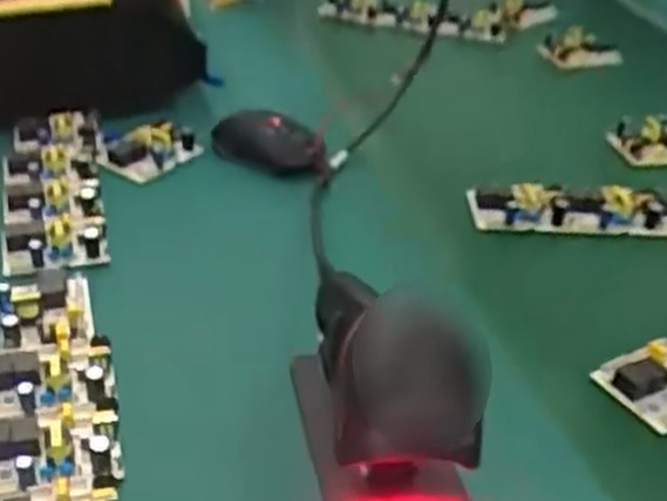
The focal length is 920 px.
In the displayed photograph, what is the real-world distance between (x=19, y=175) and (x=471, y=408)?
499 millimetres

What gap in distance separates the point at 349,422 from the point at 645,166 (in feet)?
1.810

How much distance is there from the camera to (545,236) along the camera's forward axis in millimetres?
804

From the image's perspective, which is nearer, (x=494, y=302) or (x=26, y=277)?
(x=26, y=277)

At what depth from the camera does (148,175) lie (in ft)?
2.703

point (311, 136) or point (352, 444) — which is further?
point (311, 136)

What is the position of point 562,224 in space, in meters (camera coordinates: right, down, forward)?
(0.197, -0.022, 0.805)

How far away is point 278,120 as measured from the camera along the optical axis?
2.696 feet

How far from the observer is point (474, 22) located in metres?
1.235

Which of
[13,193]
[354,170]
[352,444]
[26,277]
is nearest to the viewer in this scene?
[352,444]

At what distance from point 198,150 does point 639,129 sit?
445 millimetres

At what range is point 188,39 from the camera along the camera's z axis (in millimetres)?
903

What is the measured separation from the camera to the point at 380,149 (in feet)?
3.169

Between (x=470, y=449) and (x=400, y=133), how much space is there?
0.547 metres

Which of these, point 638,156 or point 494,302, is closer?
point 494,302

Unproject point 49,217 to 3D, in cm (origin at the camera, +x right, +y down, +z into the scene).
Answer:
(-22.6, -2.6, 72.2)

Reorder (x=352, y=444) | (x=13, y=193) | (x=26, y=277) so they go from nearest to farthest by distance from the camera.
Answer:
(x=352, y=444) → (x=26, y=277) → (x=13, y=193)

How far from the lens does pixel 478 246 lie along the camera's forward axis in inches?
31.56

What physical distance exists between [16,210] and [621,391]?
48.7 centimetres

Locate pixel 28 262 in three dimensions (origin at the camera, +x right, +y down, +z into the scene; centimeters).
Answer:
(-22.9, 0.9, 68.1)

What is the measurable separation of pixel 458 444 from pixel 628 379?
0.203m

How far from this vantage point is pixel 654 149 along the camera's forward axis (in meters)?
0.932

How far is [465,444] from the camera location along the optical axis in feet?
1.500
